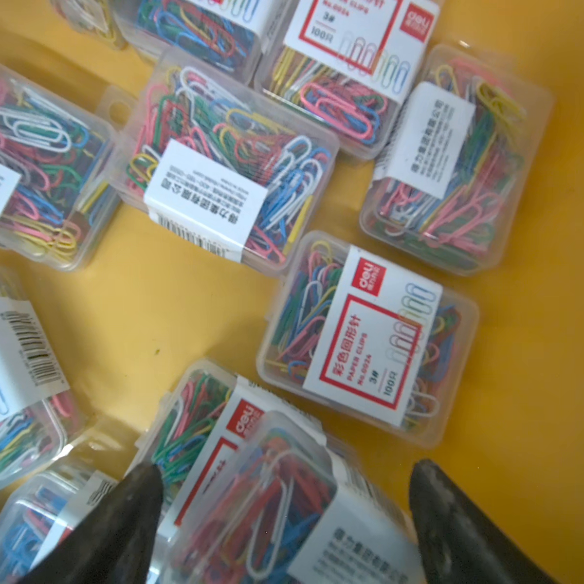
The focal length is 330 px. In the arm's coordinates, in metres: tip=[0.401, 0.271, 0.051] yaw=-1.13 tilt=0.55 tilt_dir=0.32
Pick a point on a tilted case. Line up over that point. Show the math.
Tilted case: pixel (283, 511)
Going straight down, the gripper lands at: (286, 477)
Offset right in the picture ≈ -0.002 m
Offset up in the picture ≈ -0.002 m
Picture right, in the arm's axes = (cos(yaw), sin(yaw)) = (cos(-1.13), sin(-1.13)) = (0.427, -0.904)
Picture up, in the arm's axes = (-sin(yaw), cos(yaw)) = (0.904, 0.427)
Move = offset right * picture right + offset up * picture up = -0.002 * (0.427, -0.904) + (-0.002) * (0.904, 0.427) = (-0.003, 0.001) m
Target = tip + move = (0.401, 0.271) + (-0.003, 0.001) = (0.398, 0.272) m
Distance to move = sqrt((-0.003)^2 + 0.001^2) = 0.003 m
Already lined up (within 0.02 m)? 0.003 < 0.02, so yes
